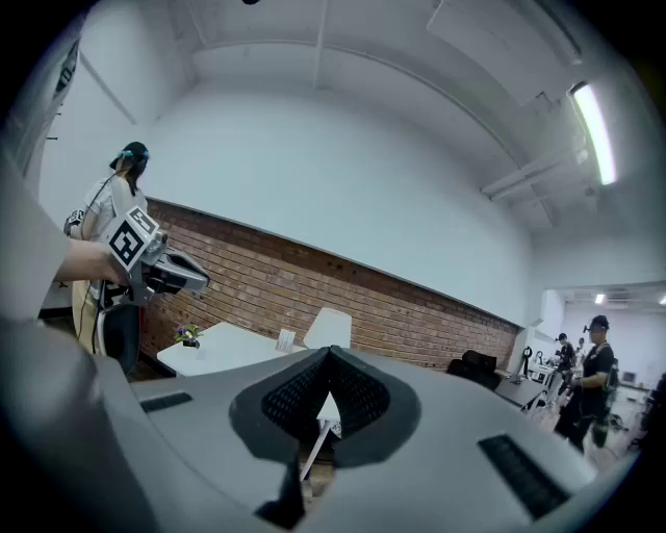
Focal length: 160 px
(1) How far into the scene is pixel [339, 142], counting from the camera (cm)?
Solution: 101.9cm.
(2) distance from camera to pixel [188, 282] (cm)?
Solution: 22.8cm.
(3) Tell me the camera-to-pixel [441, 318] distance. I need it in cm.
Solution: 123.6cm.
